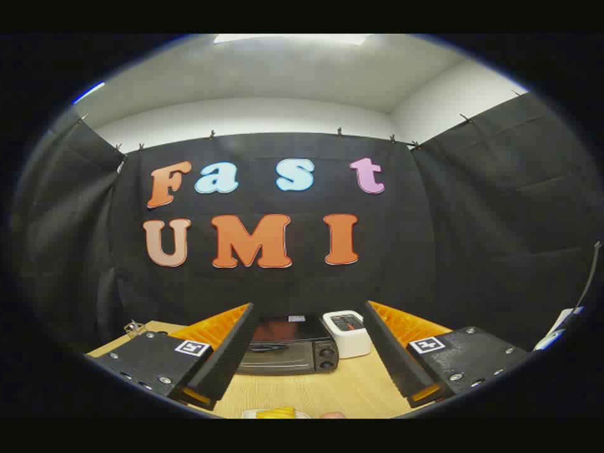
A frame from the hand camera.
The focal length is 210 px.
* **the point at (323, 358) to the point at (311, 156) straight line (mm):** 986
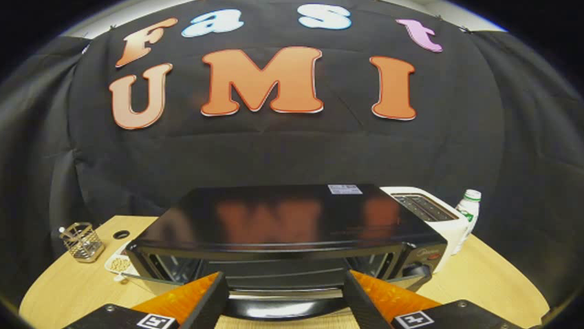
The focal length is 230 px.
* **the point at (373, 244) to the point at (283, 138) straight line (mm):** 531
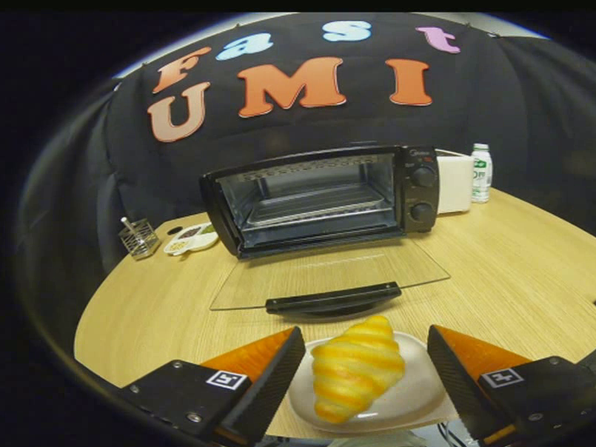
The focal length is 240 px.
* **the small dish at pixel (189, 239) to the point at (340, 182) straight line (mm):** 399
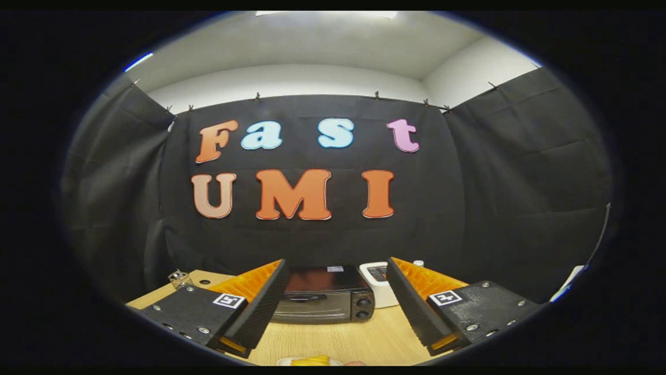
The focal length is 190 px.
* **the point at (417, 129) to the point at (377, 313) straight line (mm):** 1089
